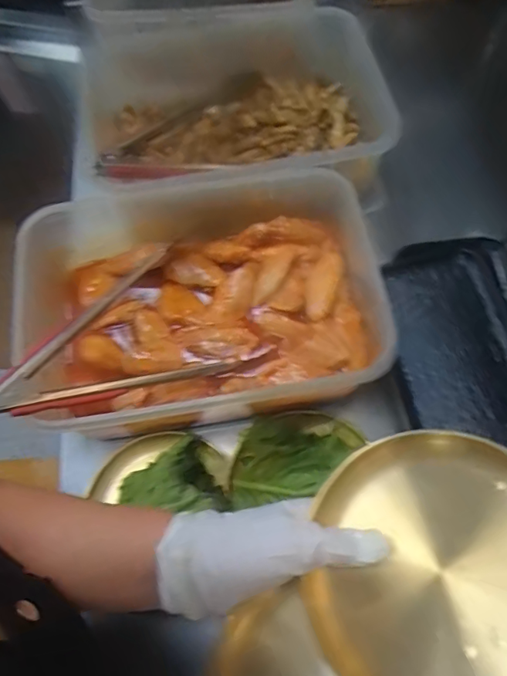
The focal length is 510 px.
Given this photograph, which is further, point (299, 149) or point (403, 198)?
point (403, 198)

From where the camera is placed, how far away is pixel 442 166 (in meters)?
1.196

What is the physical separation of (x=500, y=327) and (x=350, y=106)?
350 millimetres

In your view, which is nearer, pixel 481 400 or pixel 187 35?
pixel 481 400

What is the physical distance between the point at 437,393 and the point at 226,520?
0.264 metres

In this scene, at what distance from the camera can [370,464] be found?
329 millimetres

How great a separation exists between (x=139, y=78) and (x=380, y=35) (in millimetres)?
431

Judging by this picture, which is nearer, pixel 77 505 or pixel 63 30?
pixel 77 505

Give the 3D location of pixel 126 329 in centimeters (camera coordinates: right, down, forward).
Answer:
(-13.9, -0.9, 56.6)

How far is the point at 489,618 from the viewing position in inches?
11.59

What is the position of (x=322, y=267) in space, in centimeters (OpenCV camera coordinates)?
(7.6, -7.8, 56.9)

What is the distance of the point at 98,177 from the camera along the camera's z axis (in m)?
0.556

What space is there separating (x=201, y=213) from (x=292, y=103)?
227 millimetres

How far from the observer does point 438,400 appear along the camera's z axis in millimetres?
491

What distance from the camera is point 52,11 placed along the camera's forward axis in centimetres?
92.8

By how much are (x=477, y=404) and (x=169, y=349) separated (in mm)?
321

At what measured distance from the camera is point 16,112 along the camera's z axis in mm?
1249

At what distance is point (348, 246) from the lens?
0.558 metres

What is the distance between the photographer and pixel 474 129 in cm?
111.2

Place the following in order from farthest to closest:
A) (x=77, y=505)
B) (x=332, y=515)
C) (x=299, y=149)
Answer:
(x=299, y=149) > (x=77, y=505) > (x=332, y=515)

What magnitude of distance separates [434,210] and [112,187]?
0.951 meters

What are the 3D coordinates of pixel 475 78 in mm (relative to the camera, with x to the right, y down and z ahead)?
(439, -513, 1015)

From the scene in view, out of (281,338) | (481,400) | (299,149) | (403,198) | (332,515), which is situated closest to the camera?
(332,515)
